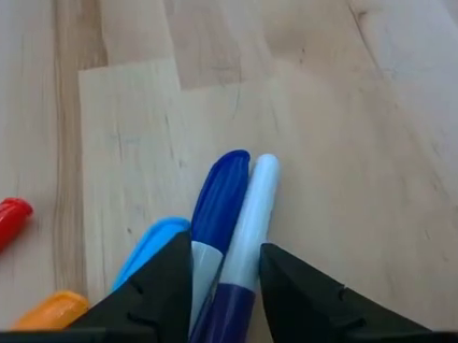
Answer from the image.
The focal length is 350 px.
Operator: With a dark bar growing down from the image's top, would the white cap located at [253, 210] stay uncovered longer than the orange cap located at [52, 312]?
Robot: No.
Operator: If the orange cap located at [52, 312] is towed to the left on screen, is it being pulled toward the white cap located at [253, 210]?
Robot: No.
Operator: A crop window is centered on the white cap located at [253, 210]. To re-center it on the orange cap located at [52, 312], which way should it slide, right or left?
Robot: Left.
